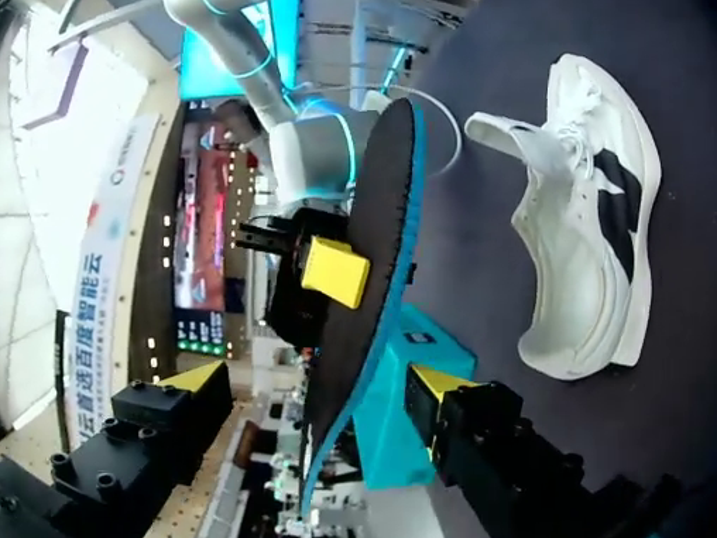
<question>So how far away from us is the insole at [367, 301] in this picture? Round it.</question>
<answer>Approximately 12 centimetres.</answer>
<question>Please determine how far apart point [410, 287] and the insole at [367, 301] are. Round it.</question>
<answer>Approximately 74 centimetres.</answer>
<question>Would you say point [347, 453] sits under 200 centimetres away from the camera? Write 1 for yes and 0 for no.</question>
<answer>1</answer>
